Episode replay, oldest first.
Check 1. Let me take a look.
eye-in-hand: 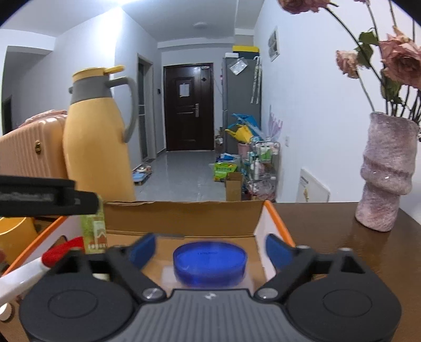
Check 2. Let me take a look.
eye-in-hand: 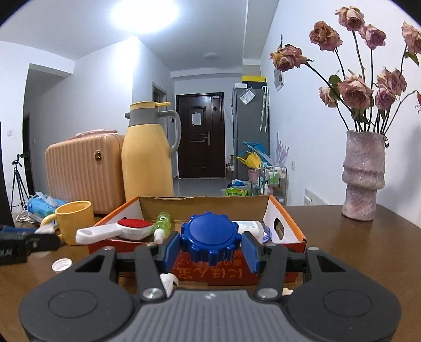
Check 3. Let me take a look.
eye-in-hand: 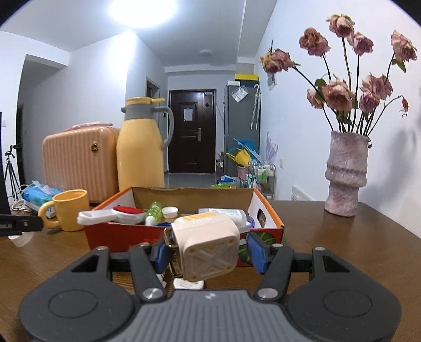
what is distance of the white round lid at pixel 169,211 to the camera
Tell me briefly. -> About 47.8 cm.
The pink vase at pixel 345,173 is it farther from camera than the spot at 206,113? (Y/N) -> N
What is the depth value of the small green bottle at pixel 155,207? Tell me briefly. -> Depth: 45.6 cm.
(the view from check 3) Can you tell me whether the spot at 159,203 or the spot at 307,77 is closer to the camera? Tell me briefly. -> The spot at 159,203, by the look of it.
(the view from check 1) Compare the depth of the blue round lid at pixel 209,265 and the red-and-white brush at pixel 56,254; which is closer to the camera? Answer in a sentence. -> The nearer one is the blue round lid.
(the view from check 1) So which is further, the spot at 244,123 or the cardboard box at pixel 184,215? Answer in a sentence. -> It's the spot at 244,123.
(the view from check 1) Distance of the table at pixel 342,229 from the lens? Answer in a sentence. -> That's 32.9 cm.
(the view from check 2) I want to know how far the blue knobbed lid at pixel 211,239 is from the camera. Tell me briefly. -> Depth: 14.3 cm.
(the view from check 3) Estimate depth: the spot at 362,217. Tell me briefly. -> Somewhere near 46.9 cm.
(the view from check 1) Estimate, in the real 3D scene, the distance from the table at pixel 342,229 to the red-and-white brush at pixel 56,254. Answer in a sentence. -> They're about 48.6 cm apart.
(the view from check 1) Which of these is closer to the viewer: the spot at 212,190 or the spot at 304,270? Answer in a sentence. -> It's the spot at 304,270.
